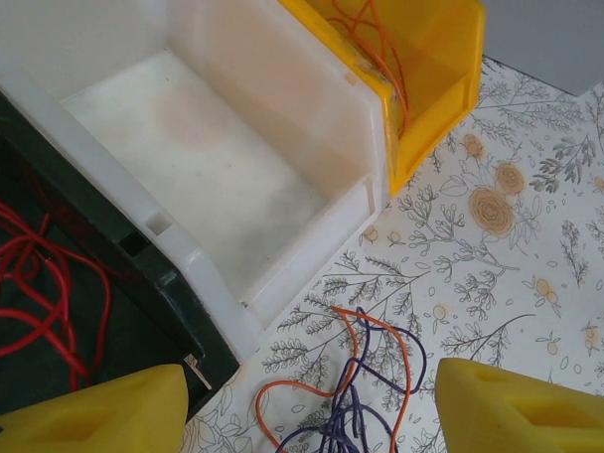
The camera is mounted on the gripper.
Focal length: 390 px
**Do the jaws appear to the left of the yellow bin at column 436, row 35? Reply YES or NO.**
YES

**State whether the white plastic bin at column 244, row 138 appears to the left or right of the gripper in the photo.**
left

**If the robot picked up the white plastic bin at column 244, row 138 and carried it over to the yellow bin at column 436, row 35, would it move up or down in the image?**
up

